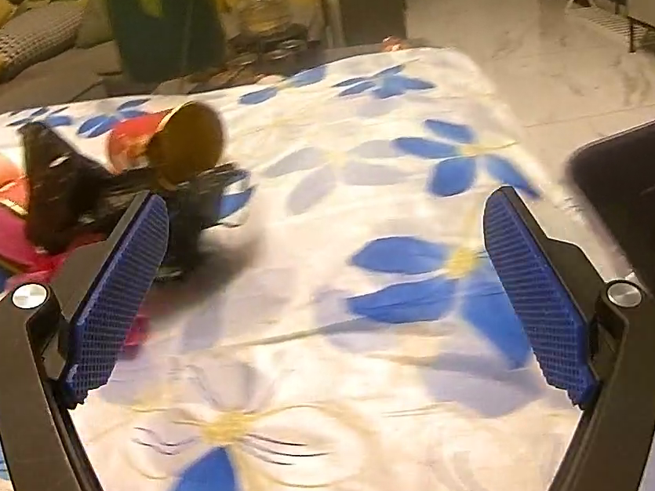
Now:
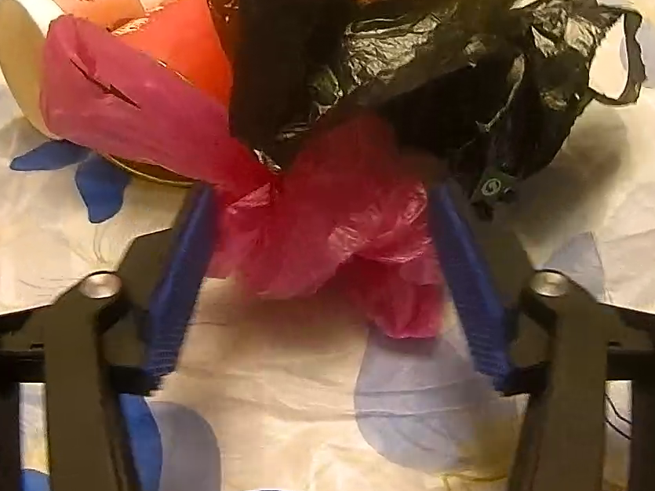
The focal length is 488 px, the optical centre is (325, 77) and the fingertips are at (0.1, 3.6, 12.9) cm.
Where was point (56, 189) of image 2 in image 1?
out of view
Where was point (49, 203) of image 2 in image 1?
out of view
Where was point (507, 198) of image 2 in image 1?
[186, 278]
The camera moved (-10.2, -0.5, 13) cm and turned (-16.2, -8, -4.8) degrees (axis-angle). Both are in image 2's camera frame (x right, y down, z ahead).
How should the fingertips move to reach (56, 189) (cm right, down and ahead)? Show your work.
Same point in image 1: out of view, so can't triangulate
Estimated depth: about 17.5 cm
Right of the camera: about -11.1 cm
Down from the camera: about 4.6 cm
Offset = (right, down, depth) - fingertips = (-11.1, 4.6, 17.5) - (0.1, 3.6, 12.9) = (-11.2, 1.0, 4.6) cm
Would closing now pinch that exact spot? no
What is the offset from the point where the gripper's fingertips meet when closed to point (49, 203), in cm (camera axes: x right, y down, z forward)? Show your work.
Same point in image 1: out of view, so can't triangulate
Estimated depth: about 16.8 cm
Right of the camera: about -11.1 cm
Down from the camera: about 5.0 cm
Offset = (right, down, depth) - fingertips = (-11.1, 5.0, 16.8) - (0.1, 3.6, 12.9) = (-11.2, 1.4, 3.9) cm
Would closing now pinch that exact spot? no
